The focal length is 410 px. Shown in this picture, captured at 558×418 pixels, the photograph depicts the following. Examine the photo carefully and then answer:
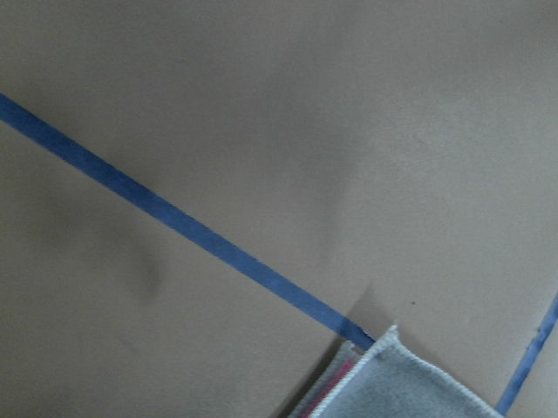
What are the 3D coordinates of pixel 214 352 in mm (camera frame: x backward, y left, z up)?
(-202, 33, -70)

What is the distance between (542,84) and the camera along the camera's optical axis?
0.797 feet

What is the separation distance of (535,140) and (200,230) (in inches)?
8.06

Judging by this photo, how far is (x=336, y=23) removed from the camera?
20.8 centimetres

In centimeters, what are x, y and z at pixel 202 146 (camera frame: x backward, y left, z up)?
(-19.5, 3.7, 3.1)

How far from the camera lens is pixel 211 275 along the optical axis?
19.9 centimetres

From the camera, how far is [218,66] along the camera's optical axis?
0.638 feet

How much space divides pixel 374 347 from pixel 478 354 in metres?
0.07

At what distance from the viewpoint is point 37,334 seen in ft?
0.59

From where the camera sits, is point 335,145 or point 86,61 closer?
point 86,61

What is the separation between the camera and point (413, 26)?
0.22m

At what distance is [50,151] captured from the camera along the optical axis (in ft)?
0.59

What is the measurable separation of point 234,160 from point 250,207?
0.080ft

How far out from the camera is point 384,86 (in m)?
0.22

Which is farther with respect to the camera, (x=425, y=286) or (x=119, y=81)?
(x=425, y=286)

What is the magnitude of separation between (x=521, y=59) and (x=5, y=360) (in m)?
0.31

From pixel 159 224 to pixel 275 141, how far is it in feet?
0.23

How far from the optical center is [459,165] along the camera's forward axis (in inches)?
9.08

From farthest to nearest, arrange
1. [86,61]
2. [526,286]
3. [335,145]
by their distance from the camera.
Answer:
1. [526,286]
2. [335,145]
3. [86,61]

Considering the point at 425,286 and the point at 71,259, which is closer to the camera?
the point at 71,259

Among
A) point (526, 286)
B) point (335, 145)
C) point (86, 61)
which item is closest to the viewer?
point (86, 61)

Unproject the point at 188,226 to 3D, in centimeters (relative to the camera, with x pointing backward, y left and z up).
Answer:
(-19.5, 4.4, -0.7)

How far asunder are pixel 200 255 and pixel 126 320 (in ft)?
0.15
